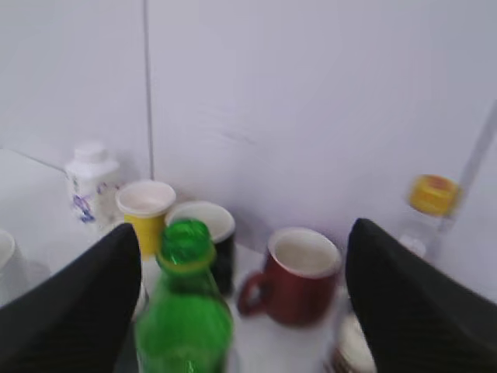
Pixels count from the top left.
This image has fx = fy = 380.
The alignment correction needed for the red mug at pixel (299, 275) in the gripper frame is six centimetres to the right and eighteen centimetres down.
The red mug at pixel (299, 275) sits thirty-nine centimetres from the camera.
